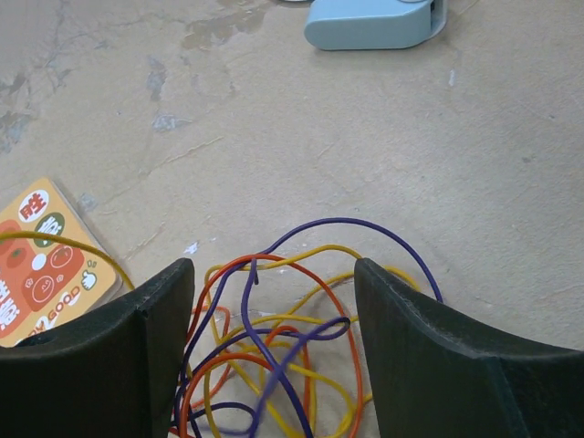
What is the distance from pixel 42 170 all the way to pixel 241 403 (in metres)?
0.21

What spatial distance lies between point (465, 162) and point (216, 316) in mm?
130

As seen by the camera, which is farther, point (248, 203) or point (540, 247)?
point (248, 203)

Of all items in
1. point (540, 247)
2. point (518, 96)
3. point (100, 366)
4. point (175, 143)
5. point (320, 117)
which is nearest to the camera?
point (100, 366)

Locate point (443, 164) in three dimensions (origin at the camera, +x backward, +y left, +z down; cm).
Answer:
(-17.7, -6.7, -2.4)

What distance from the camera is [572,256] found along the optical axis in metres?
0.15

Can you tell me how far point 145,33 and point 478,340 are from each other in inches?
11.50

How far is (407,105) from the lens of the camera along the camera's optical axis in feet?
0.63

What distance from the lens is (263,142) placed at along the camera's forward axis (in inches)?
8.33

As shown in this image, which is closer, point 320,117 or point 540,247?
point 540,247

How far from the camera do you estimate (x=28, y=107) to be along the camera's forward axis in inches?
11.42

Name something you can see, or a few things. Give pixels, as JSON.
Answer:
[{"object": "cables", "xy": [276, 364]}]

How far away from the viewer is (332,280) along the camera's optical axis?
172 millimetres

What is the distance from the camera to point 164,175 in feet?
0.73

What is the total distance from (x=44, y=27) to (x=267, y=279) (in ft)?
1.01

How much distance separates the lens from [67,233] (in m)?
0.22

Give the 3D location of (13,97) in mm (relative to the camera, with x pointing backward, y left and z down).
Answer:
(-302, 219, -96)

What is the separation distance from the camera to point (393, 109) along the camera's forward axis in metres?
0.20
